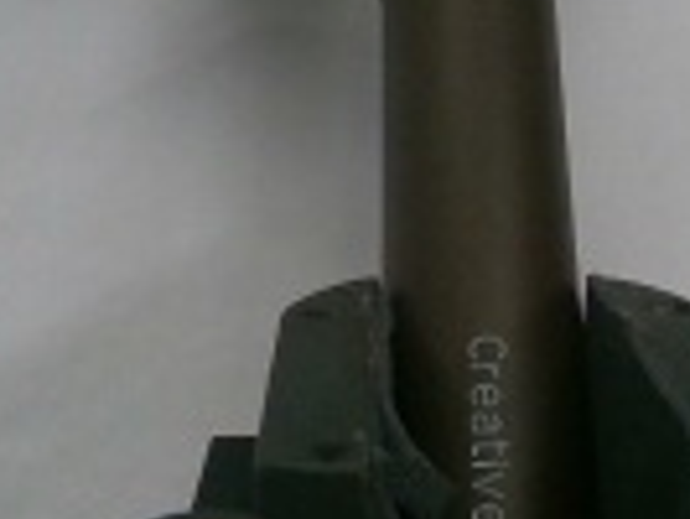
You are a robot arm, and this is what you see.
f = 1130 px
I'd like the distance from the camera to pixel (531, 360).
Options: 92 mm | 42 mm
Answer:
92 mm
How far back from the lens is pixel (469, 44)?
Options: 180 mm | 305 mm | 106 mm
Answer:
106 mm
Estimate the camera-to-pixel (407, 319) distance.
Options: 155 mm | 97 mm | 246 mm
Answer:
97 mm
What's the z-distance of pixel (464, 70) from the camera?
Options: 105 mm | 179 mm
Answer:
105 mm
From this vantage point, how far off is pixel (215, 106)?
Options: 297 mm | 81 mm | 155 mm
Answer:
155 mm
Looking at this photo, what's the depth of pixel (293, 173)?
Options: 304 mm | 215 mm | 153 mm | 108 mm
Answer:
153 mm
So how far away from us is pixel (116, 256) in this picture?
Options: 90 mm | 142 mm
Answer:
142 mm
